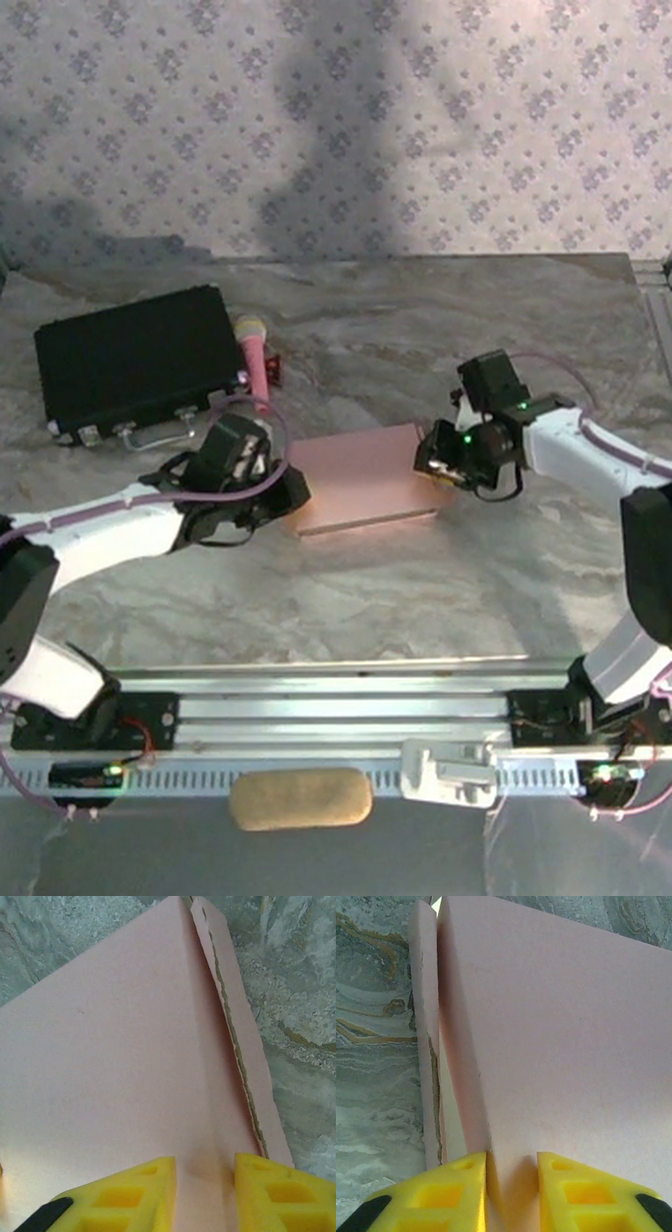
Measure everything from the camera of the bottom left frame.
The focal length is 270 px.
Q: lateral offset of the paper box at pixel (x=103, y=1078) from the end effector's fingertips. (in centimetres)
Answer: left by 4.5 cm
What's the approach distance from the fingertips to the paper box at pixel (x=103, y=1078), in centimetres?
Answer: 4.0 cm
